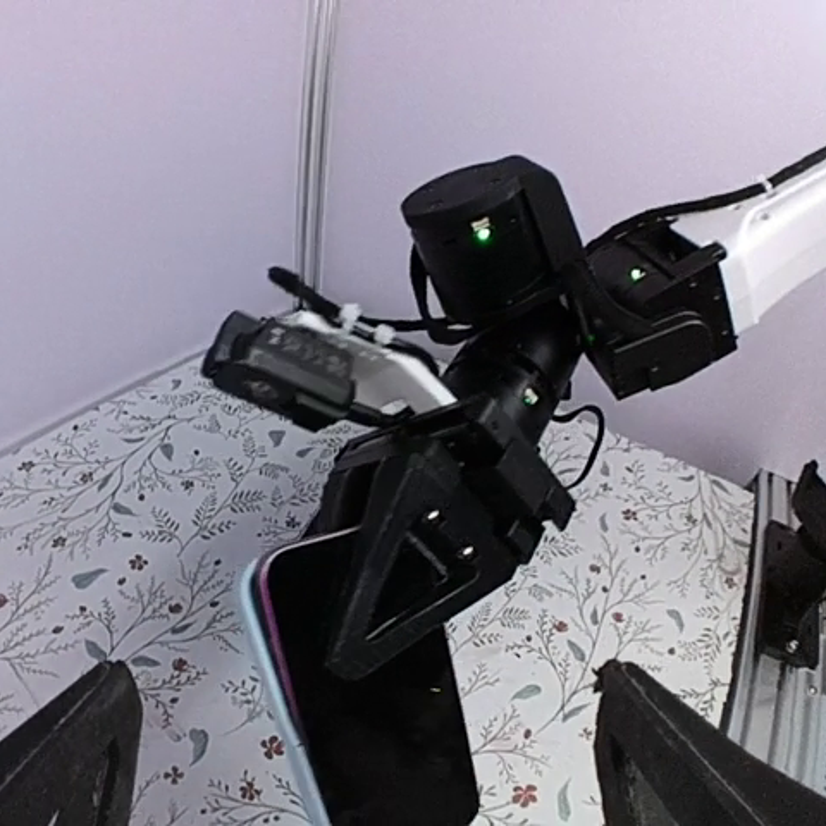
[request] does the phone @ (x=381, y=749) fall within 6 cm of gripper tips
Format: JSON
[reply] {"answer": false}
